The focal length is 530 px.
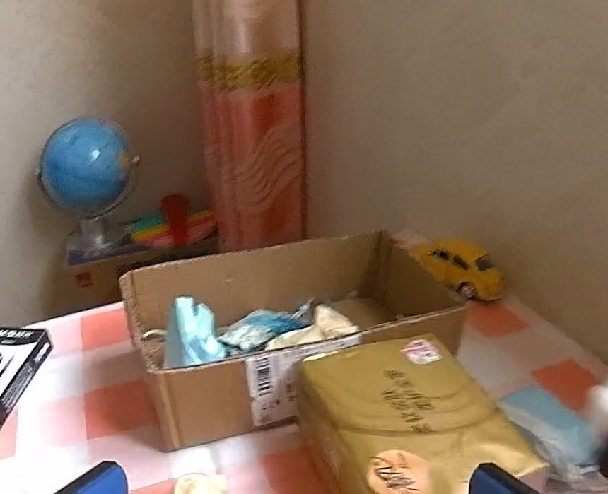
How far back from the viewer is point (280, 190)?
0.967 m

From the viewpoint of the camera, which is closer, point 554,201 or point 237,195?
point 554,201

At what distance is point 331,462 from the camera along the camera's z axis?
0.271 meters

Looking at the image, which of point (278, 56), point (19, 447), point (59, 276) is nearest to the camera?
point (19, 447)

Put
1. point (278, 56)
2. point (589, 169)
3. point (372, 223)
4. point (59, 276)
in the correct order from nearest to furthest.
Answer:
1. point (589, 169)
2. point (372, 223)
3. point (278, 56)
4. point (59, 276)

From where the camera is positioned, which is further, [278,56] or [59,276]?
[59,276]

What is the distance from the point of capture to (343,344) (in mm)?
328

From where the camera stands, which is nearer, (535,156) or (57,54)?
(535,156)

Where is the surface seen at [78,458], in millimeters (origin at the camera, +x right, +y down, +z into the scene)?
(-155, 138, 313)

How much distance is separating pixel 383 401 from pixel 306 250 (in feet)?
0.652

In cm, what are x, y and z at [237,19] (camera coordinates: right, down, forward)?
(-10.6, -38.2, 81.4)

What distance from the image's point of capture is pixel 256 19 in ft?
2.715

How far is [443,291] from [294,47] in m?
0.645

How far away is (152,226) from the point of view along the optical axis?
1.184 metres

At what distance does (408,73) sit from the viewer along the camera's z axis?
2.079ft

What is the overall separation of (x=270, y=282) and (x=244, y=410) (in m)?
0.144

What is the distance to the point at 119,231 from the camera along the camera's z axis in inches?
46.09

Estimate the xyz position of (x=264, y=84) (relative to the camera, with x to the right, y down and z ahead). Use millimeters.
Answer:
(-66, -282, 878)

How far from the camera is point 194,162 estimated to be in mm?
1302

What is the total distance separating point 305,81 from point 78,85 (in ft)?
1.849

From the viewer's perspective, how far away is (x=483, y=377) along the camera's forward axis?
38.6 cm

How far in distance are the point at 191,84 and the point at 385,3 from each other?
2.284ft

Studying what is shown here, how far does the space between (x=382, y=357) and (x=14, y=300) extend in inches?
47.31
